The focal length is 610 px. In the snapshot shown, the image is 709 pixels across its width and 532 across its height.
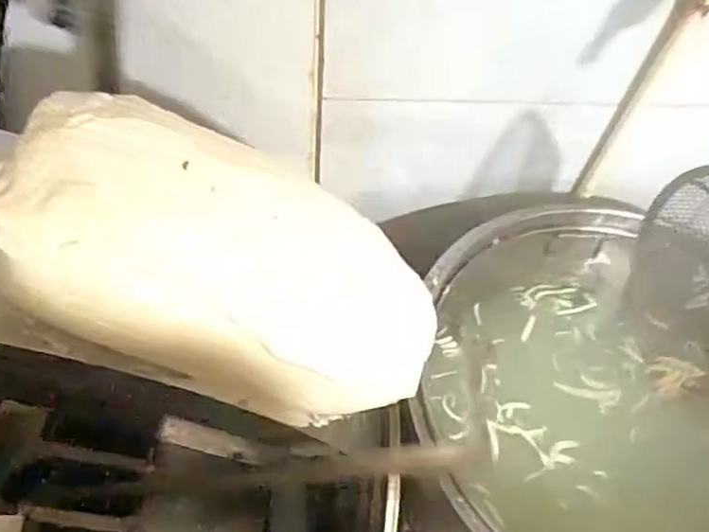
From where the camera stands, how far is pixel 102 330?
1.360 ft

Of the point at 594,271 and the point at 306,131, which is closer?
the point at 306,131

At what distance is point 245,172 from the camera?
44.2 centimetres

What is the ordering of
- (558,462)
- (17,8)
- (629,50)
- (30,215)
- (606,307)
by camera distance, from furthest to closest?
(606,307) → (558,462) → (629,50) → (17,8) → (30,215)

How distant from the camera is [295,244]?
1.549 feet

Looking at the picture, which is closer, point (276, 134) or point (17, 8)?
point (17, 8)

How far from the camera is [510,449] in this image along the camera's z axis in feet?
2.631

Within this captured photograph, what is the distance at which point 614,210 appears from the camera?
0.858m

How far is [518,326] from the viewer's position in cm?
91.5

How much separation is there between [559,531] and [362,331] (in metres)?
0.461

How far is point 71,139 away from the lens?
0.376 metres

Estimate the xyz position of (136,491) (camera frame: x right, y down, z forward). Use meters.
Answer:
(-0.263, 0.272, 0.722)

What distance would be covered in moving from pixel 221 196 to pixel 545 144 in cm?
56.2

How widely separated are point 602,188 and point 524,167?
0.110 meters

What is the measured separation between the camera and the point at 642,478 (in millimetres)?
718

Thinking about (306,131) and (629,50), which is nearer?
(629,50)

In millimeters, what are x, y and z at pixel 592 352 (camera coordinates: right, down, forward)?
(347, 127, 907)

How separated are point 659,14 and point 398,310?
454mm

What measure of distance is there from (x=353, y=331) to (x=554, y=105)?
47.4 cm

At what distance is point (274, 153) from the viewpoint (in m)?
0.811

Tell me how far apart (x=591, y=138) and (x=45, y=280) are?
2.273ft

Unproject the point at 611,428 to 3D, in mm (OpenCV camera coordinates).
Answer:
(339, 215, 822)

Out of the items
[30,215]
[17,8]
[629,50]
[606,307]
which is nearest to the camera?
[30,215]
